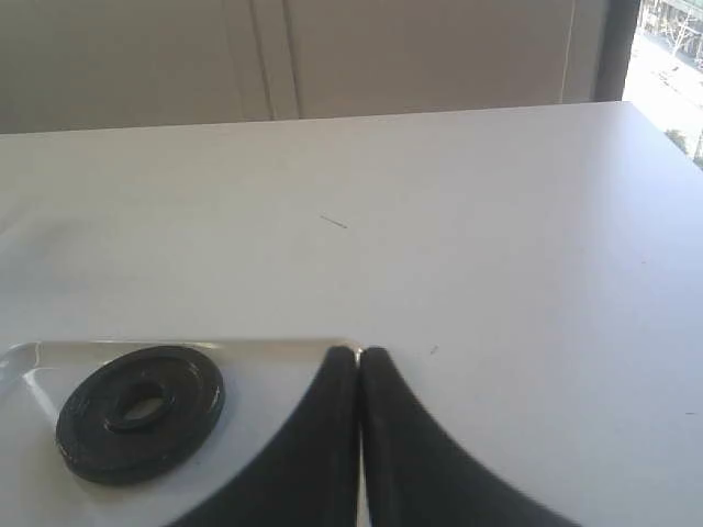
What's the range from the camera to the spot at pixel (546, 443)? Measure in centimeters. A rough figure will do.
About 29 centimetres
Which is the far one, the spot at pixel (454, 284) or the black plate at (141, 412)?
The spot at pixel (454, 284)
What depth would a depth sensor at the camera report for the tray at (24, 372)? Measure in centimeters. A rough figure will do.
About 35 centimetres
